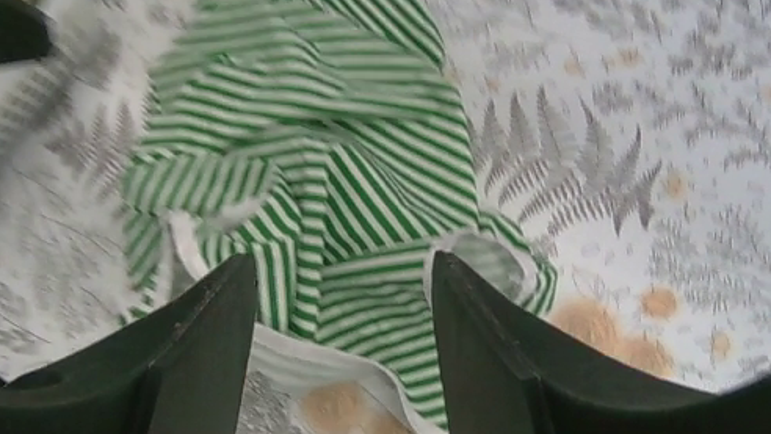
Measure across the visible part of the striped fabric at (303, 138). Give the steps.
Physical size ≈ 27.8 cm
Edge pixels: (152, 71), (520, 235)
Size in the image = sqrt((520 - 152)^2 + (235 - 71)^2) = 403 px
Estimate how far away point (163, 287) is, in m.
0.379
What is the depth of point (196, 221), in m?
0.370
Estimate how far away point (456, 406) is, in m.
0.120
